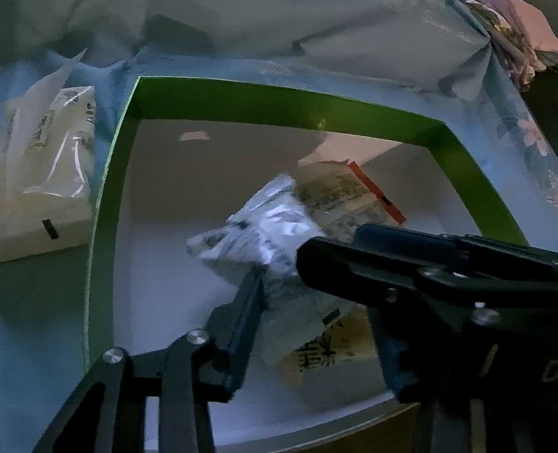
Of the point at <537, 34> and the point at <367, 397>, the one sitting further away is the point at <537, 34>.
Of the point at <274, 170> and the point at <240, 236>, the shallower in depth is the point at <240, 236>.
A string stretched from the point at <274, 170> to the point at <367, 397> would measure 17.0 centimeters.
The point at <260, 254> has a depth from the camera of 12.1 centimeters.
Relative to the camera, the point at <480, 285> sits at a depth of 6.1 centimeters.
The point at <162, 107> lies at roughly 17.5 centimeters from the camera.
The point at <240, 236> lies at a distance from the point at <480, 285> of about 9.7 centimeters.
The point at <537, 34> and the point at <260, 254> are 85.2 centimeters apart.
